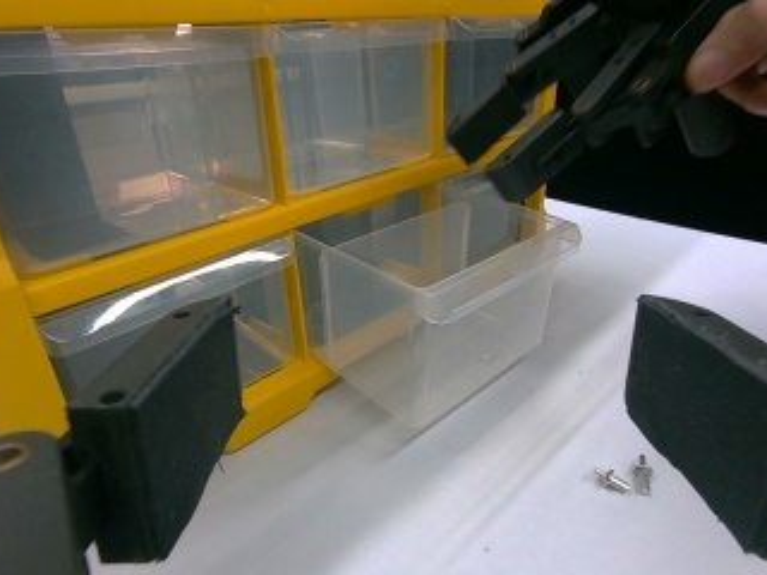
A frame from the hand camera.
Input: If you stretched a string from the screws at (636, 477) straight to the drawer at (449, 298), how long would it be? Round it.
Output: 14 cm.
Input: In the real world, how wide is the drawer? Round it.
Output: 14 cm.
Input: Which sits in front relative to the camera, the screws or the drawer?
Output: The drawer.
